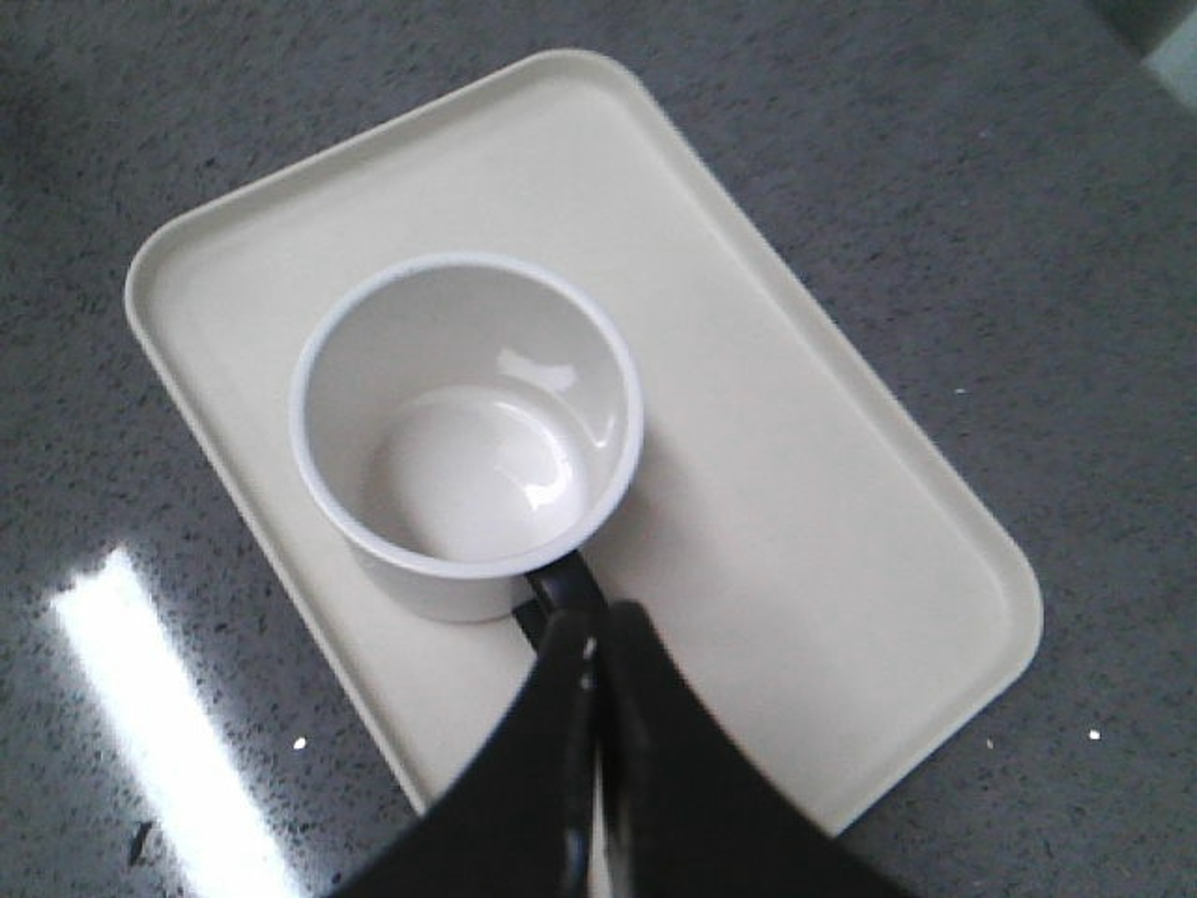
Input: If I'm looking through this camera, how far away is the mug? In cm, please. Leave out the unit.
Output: 33.5
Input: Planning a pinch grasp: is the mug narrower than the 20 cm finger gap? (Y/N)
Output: Y
